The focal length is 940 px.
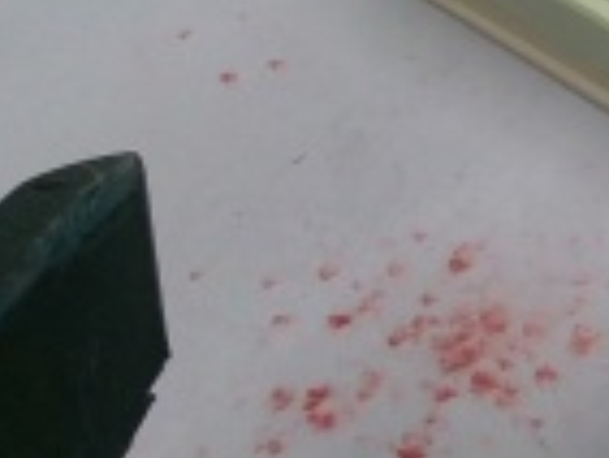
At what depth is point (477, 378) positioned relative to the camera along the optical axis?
153 millimetres

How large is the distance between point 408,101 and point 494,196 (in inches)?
1.33

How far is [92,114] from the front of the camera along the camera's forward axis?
0.24m

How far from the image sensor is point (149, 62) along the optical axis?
0.24 m

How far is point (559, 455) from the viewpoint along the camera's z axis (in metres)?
0.14

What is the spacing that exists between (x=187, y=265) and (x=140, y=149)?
40mm

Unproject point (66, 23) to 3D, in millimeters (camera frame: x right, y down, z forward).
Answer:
(-62, -54, 264)

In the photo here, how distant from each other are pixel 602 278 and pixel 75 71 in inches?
6.00

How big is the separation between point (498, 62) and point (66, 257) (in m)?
0.12

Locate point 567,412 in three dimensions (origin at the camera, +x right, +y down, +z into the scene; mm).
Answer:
(41, 29, 142)

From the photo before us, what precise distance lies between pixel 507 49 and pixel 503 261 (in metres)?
0.05

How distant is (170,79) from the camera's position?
23.2cm

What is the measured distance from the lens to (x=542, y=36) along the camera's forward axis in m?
0.17

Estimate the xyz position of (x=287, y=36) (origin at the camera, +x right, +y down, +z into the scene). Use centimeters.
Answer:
(-0.3, -4.4, 22.4)

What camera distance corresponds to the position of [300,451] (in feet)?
0.52

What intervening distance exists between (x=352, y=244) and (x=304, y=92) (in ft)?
0.15

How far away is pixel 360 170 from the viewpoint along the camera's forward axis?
190 millimetres

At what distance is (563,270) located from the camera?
0.515 ft
